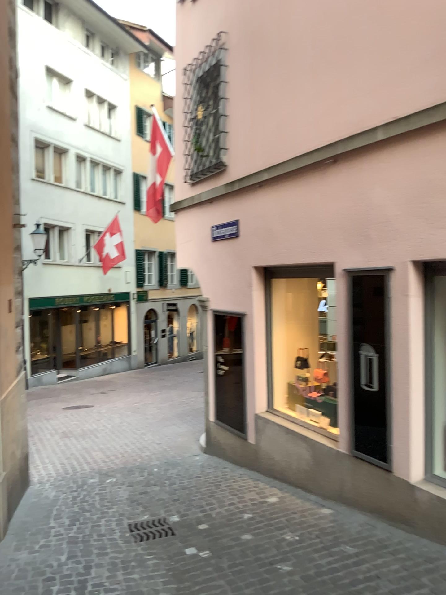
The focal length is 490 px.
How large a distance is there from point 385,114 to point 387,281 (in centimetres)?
134

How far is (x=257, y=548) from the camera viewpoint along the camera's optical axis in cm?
383

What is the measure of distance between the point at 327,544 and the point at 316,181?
315cm

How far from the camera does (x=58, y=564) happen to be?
12.2 feet

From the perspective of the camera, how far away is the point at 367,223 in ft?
13.7

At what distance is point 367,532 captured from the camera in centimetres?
392

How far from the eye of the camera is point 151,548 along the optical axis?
3.98 meters

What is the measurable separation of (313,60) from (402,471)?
12.4 feet

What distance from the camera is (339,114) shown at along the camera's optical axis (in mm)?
4414

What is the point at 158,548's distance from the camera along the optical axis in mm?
3973

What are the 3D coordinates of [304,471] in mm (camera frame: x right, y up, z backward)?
(812, -1778, -4996)

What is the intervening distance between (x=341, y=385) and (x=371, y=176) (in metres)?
1.86

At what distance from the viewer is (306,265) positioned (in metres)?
4.93

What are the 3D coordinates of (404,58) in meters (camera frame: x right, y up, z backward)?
(1.38, 1.82, -3.79)

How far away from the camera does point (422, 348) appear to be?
386 centimetres

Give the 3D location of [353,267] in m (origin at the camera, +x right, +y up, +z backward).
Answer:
(1.14, 0.25, -4.36)
